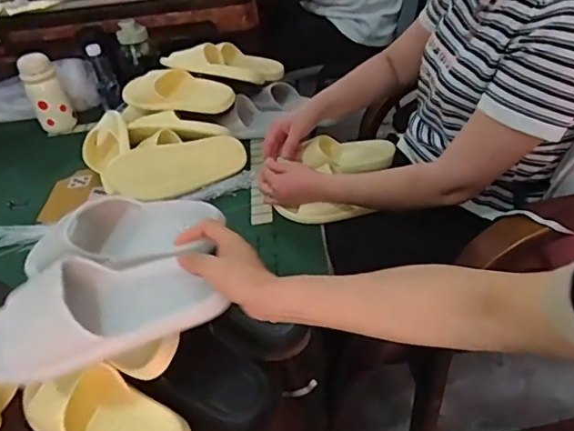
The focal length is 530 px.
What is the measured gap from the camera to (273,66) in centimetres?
139.5

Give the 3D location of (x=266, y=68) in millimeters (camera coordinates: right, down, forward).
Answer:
(-48, -376, 1373)

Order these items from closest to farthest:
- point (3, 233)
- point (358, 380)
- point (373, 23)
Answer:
point (3, 233)
point (358, 380)
point (373, 23)

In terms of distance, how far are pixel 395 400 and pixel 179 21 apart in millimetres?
1113

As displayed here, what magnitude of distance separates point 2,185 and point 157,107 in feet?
1.30

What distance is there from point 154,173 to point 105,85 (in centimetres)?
52.8

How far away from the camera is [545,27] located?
658 mm

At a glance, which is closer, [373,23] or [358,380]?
[358,380]

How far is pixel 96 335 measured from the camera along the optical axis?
557 mm

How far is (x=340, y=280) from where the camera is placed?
1.658ft

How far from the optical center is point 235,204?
1047mm

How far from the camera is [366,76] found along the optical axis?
1011 mm

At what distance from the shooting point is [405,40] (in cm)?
104.2

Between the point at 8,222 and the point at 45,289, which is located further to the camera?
the point at 8,222

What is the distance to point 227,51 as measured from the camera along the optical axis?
1355mm

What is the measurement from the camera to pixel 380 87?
1017mm

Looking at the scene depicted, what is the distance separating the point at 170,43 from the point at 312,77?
0.48m

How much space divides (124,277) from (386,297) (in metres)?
0.30

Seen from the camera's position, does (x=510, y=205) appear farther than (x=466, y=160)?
Yes

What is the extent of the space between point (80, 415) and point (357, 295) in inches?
16.20

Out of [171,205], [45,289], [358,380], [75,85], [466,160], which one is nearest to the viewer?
[45,289]

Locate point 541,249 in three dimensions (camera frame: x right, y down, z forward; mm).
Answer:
(370, 50, 745)

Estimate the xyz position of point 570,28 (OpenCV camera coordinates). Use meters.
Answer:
(0.359, -0.236, 0.641)
